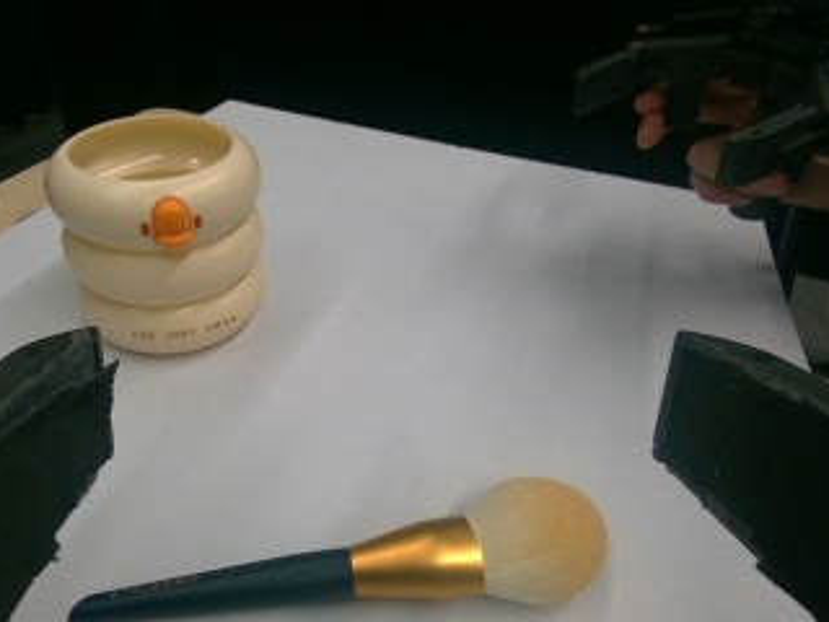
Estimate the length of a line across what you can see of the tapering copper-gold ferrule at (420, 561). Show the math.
Actual size ~ 4.7 cm
Endpoints: (352, 570), (481, 554)
Size in pixels = sqrt((481 - 352)**2 + (570 - 554)**2) = 130 px
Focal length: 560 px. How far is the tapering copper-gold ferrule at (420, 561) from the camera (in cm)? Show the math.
Distance from the camera = focal length * actual size / size in pixels = 560 * 4.7 / 130 = 20.2 cm
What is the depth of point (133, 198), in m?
0.24
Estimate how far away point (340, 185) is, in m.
0.46
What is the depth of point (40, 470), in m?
0.07
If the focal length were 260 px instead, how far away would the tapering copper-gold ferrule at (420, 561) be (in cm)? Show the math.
Distance from the camera = focal length * actual size / size in pixels = 260 * 4.7 / 130 = 9.4 cm
